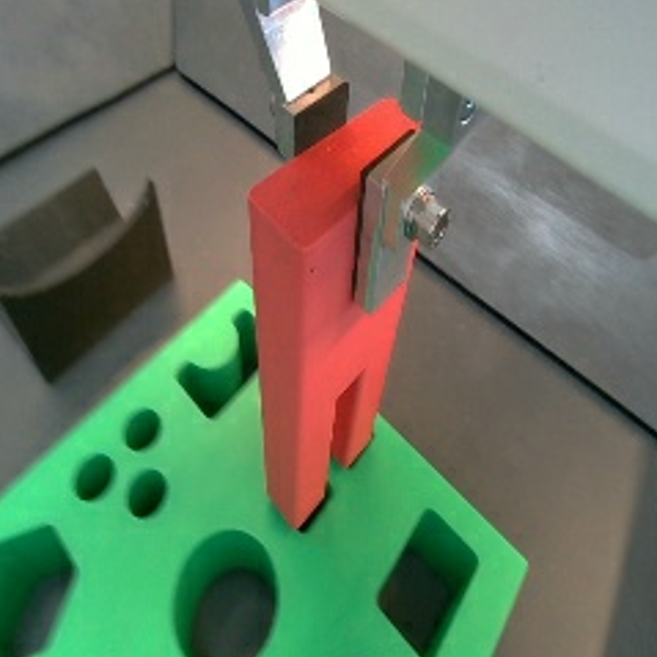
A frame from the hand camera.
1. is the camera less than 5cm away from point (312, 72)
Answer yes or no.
No
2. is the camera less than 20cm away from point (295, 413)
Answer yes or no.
Yes
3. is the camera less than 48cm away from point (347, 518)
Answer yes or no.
Yes
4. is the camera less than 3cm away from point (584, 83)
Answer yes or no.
No
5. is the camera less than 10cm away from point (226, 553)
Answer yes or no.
No
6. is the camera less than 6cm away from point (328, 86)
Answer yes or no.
No
